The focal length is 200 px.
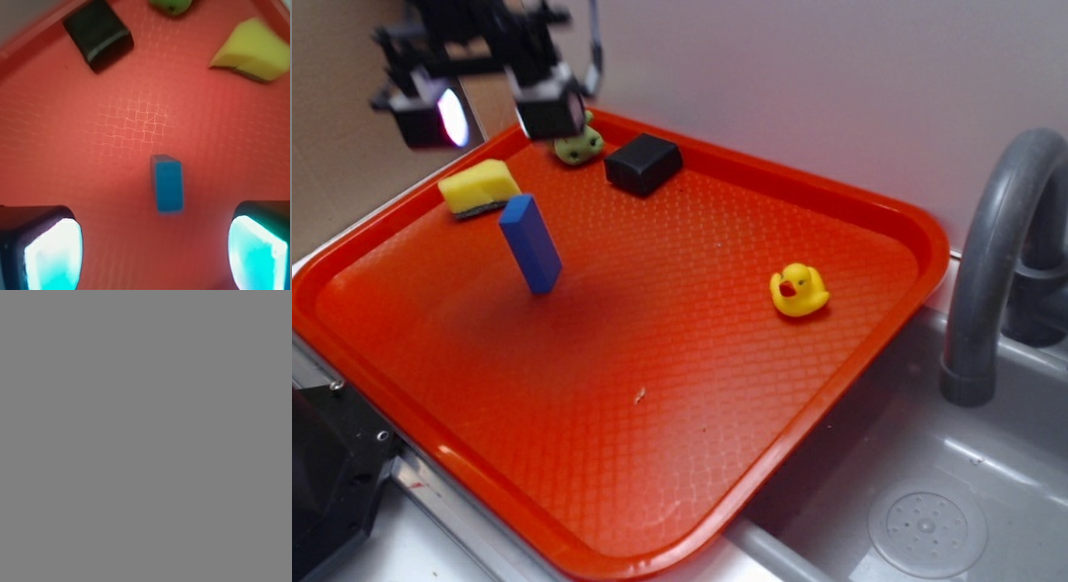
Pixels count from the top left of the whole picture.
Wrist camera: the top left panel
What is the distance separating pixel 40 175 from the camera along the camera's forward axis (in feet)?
0.56

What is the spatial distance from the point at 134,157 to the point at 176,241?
0.09m

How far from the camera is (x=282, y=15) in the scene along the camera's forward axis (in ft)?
0.55

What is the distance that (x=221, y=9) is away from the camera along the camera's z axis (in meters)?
0.17

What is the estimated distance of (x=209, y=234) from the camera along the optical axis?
6.96 inches

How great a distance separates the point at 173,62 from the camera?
0.572ft

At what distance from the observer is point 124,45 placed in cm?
16.5

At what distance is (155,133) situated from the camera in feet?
0.57

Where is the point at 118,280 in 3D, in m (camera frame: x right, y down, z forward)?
(-0.024, 0.124, 0.176)

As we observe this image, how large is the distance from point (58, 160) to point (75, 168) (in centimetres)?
1.6

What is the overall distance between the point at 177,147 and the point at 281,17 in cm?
15.6

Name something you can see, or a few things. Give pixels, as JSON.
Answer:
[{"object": "blue block", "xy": [167, 182]}]

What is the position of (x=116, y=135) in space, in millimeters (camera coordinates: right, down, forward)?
(-24, -8, 173)

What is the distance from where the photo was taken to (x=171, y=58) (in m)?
0.17

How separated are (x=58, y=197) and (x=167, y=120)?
116 mm
